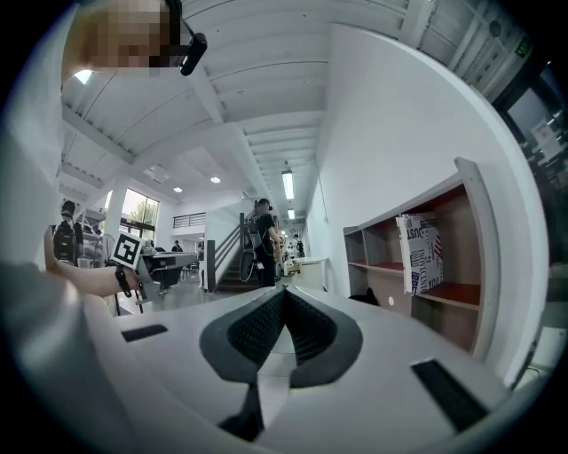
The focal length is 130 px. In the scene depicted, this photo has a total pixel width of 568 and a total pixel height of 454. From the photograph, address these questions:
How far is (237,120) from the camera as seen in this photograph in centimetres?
137.1

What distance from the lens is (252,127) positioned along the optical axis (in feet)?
5.688

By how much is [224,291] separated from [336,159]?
12.250 feet

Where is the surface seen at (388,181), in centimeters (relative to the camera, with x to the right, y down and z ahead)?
(56.0, -21.6, 60.6)

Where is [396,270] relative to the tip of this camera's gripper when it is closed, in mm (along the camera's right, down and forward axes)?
(446, 145, 315)

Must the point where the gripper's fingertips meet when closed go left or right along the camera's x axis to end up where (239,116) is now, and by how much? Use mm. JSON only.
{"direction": "left", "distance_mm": 568}

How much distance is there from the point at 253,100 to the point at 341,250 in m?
2.128

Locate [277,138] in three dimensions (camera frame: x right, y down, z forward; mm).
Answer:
(-131, -1363, 2009)

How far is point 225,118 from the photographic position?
138.1 centimetres

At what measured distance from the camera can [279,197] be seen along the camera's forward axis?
4269 millimetres

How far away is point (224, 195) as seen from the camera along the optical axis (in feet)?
15.006

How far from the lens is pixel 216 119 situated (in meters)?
1.283

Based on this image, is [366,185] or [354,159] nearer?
[366,185]

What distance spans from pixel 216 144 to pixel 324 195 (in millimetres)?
1825

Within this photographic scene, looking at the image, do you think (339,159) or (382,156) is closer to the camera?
(382,156)

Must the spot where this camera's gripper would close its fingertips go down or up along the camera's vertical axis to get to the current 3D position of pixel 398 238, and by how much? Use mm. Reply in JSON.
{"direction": "down", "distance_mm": 37}

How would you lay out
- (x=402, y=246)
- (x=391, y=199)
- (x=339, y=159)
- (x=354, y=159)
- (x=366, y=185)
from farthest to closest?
(x=339, y=159), (x=354, y=159), (x=366, y=185), (x=391, y=199), (x=402, y=246)

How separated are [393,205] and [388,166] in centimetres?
21.1

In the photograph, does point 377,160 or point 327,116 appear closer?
point 377,160

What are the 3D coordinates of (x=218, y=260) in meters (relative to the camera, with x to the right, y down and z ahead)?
(-1.913, 1.133, 3.536)

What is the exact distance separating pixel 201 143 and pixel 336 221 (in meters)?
2.182

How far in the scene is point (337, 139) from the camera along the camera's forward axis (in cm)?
120.3

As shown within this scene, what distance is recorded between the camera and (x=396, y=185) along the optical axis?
1.796ft

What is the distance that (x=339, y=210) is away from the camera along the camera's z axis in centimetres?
148.6

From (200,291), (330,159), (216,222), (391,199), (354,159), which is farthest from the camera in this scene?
(216,222)

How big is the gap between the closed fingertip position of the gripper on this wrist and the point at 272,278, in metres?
2.069

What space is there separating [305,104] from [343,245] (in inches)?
69.63
